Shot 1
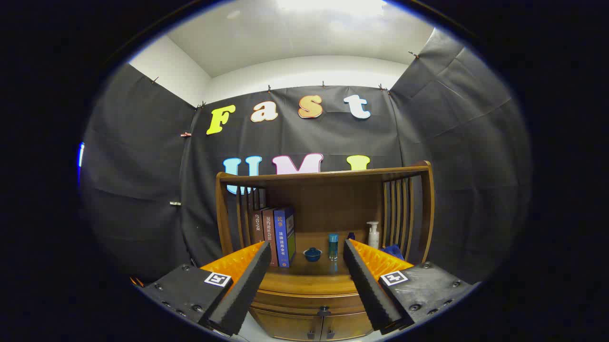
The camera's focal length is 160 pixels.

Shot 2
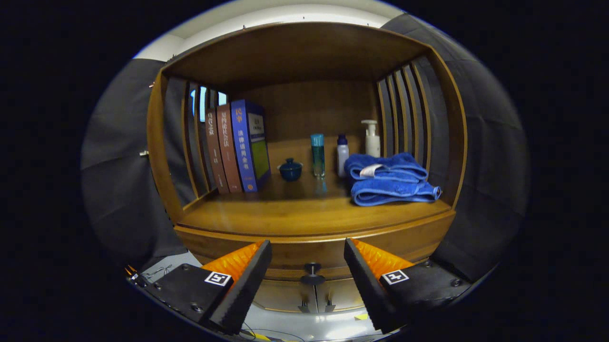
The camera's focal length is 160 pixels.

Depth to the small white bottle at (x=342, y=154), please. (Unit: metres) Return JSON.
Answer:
{"answer_m": 0.416}
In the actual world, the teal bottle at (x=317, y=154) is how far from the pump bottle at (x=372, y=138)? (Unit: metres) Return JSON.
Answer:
{"answer_m": 0.171}
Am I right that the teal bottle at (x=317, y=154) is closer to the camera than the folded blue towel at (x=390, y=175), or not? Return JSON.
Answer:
{"answer": false}
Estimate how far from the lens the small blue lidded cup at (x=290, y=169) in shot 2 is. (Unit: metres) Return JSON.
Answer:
{"answer_m": 0.413}
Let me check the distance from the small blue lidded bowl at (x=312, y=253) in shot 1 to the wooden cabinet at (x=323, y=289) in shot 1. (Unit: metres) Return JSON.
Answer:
{"answer_m": 0.207}
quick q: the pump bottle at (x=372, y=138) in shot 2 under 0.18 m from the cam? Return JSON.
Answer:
{"answer": false}
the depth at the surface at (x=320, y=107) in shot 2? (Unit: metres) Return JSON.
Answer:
{"answer_m": 0.473}
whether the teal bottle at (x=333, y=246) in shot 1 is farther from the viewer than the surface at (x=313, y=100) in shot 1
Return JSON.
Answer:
{"answer": false}
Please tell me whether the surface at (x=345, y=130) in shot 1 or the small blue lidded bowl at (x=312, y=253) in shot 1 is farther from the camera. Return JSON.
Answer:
{"answer": "surface at (x=345, y=130) in shot 1"}
